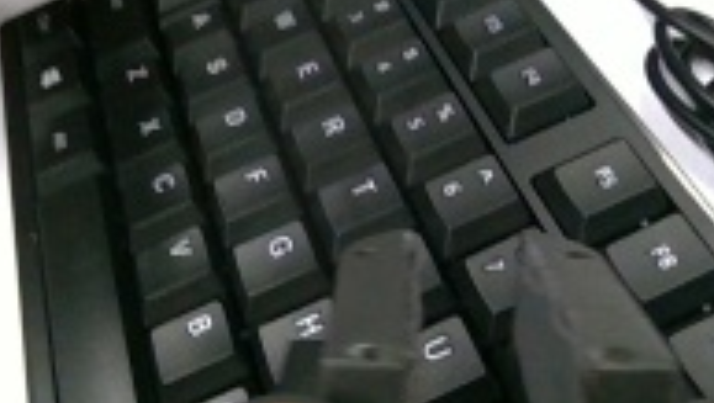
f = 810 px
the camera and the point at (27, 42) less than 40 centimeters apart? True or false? True
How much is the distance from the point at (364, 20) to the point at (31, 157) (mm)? About 86 millimeters.
